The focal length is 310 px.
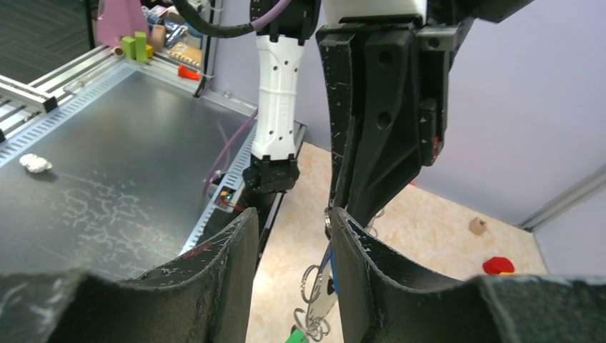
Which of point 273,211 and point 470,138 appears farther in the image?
point 470,138

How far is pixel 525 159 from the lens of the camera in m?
0.78

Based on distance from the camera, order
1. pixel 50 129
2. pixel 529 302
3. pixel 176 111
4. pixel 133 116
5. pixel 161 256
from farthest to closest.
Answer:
1. pixel 176 111
2. pixel 133 116
3. pixel 50 129
4. pixel 161 256
5. pixel 529 302

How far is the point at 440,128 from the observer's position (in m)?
0.20

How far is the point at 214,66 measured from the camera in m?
0.80

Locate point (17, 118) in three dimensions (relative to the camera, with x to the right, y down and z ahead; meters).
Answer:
(-0.554, -0.107, 0.592)

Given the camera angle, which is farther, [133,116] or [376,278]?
[133,116]

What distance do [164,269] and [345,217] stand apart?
7.4 cm

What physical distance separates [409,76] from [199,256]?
13.7cm

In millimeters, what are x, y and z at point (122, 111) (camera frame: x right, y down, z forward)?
(-406, -140, 688)

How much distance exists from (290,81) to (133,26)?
575 mm

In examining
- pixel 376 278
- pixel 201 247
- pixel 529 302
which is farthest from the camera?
pixel 201 247

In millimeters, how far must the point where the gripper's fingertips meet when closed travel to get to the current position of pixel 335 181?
49

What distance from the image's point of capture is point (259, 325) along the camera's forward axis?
19.32 inches

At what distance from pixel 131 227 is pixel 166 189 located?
0.10 m

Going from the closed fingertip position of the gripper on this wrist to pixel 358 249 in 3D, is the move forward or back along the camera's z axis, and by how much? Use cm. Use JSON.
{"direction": "back", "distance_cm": 5.5}

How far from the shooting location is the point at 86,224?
19.79 inches

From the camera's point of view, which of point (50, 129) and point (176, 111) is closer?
point (50, 129)

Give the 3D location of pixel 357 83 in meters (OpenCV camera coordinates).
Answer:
(0.031, -0.052, 0.176)

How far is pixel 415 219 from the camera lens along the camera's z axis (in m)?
0.76

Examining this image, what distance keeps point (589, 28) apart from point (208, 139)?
2.595 feet

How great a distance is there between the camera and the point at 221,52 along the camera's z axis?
0.77 meters

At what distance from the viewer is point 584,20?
1.855 feet

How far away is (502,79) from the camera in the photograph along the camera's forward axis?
2.184ft

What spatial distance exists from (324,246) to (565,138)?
2.066 ft

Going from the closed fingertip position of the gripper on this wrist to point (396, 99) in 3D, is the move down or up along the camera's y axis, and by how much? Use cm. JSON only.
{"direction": "up", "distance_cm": 5.9}

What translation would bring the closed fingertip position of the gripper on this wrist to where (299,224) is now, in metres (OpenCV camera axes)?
(-0.003, 0.085, 0.497)
